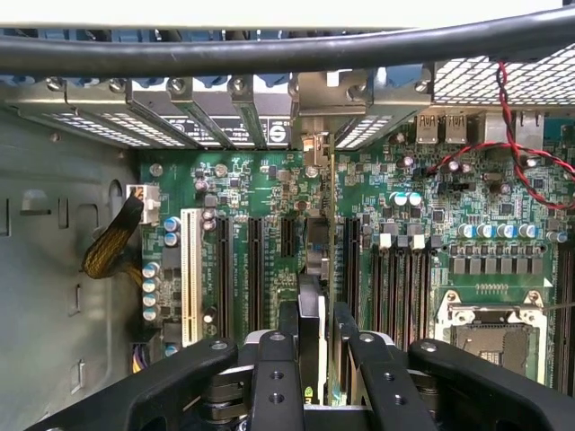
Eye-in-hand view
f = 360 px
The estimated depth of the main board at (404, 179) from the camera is 22.9 centimetres.
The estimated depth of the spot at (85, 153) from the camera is 17.9 centimetres.
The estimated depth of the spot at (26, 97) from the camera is 11.6 centimetres.
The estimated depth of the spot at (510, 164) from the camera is 22.9 centimetres.
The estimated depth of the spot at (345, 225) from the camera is 22.7 centimetres.
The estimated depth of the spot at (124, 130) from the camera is 16.1 centimetres.
